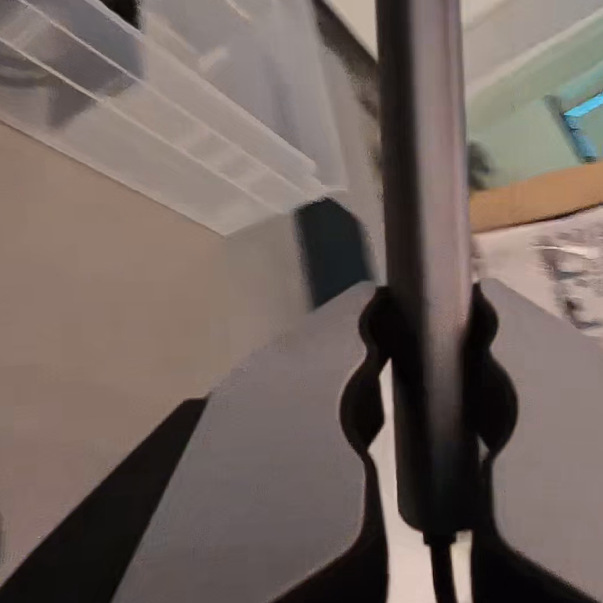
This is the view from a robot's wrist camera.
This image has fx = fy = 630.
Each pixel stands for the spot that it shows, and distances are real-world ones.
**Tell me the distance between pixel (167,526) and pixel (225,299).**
roughly 373 millimetres

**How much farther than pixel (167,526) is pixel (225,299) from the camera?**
roughly 371 millimetres

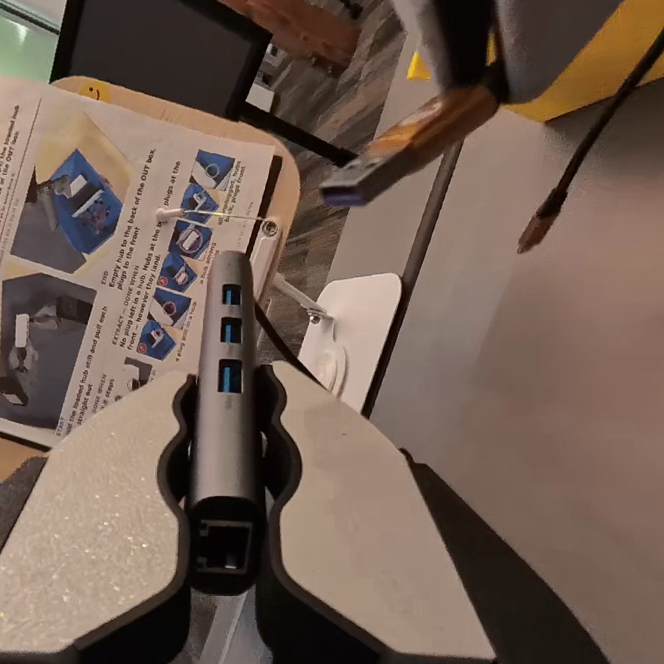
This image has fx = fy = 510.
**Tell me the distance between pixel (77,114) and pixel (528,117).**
roughly 335 millimetres

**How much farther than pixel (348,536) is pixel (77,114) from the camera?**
roughly 334 millimetres

